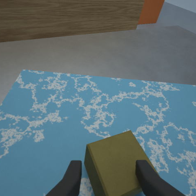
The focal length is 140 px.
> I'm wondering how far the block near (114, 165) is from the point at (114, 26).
Roughly 645 mm.
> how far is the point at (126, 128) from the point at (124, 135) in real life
They're about 57 mm apart.
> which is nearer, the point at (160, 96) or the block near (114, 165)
The block near (114, 165) is nearer.
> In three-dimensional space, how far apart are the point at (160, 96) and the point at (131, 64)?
It comes to 95 mm.
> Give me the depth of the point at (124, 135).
Looks like 122 mm.
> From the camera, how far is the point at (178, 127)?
Depth: 188 mm.
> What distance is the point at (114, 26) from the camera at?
The camera is 634 mm from the point at (114, 26).
